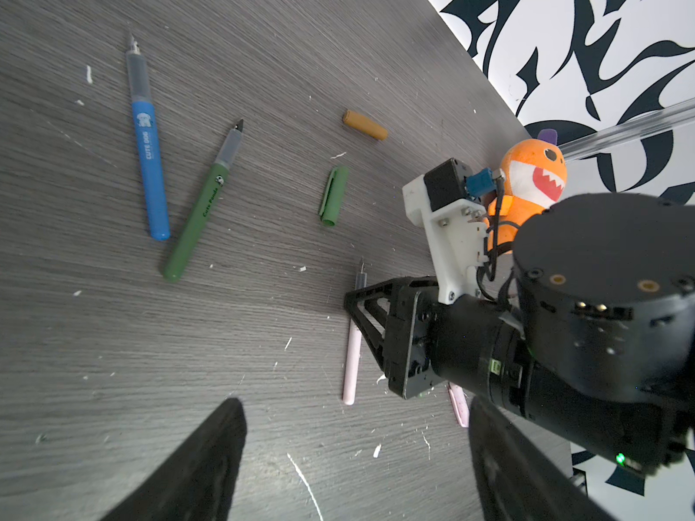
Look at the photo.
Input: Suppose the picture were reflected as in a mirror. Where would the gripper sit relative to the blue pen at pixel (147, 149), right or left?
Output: left
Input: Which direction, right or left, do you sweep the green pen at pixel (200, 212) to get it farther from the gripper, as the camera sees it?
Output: left
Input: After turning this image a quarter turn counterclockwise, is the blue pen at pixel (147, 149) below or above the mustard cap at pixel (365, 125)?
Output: below
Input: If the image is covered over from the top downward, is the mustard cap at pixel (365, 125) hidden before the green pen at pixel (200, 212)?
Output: yes
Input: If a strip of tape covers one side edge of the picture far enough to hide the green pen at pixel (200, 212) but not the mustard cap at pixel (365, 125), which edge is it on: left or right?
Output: left
